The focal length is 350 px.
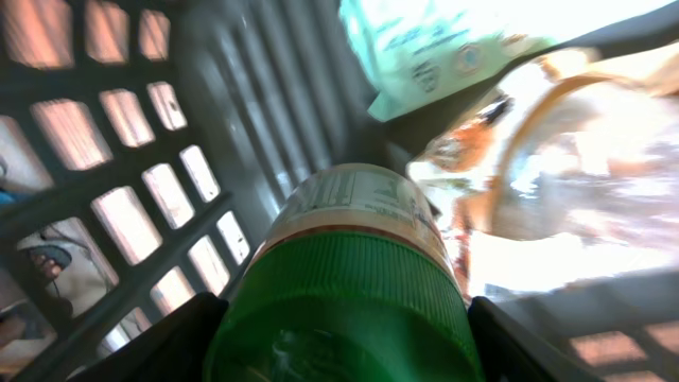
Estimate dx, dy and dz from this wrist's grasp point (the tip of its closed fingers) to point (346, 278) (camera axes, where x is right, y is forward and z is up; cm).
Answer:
(0.2, -2.4, 1.6)

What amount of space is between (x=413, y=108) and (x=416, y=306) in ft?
0.347

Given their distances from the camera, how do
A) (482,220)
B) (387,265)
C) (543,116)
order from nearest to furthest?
(387,265) → (543,116) → (482,220)

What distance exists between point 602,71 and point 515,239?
0.227 feet

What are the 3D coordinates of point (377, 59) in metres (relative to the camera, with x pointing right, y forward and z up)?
(0.015, 0.146, 0.056)

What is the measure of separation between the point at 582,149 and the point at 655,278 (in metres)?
0.102

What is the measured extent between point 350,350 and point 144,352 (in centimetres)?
3.9

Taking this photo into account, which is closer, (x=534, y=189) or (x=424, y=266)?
(x=424, y=266)

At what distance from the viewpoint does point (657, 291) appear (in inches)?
6.80

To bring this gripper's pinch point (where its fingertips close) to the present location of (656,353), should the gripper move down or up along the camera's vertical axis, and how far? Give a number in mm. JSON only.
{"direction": "down", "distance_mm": 45}

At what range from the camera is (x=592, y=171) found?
0.418 ft

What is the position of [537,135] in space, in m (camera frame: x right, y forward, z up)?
(0.070, 0.124, 0.020)

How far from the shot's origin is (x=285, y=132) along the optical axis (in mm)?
172

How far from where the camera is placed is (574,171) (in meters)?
0.128

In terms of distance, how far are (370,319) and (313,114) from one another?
0.389ft

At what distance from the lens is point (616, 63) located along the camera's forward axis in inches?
4.58

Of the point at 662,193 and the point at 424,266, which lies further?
the point at 662,193

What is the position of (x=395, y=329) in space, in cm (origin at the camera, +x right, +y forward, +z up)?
(1.1, 6.9, -2.8)

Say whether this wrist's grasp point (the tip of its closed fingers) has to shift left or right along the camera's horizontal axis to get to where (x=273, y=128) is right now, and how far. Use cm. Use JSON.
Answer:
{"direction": "left", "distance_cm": 3.3}

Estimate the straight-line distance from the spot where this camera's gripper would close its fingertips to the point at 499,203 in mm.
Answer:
84

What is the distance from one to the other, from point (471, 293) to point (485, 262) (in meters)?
0.022

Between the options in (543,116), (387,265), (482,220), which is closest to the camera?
(387,265)

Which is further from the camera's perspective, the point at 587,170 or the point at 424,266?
the point at 587,170

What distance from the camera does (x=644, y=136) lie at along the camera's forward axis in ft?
0.391

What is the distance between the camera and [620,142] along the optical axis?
12.1cm

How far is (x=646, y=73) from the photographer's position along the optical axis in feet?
0.371

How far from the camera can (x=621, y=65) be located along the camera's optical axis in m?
0.116
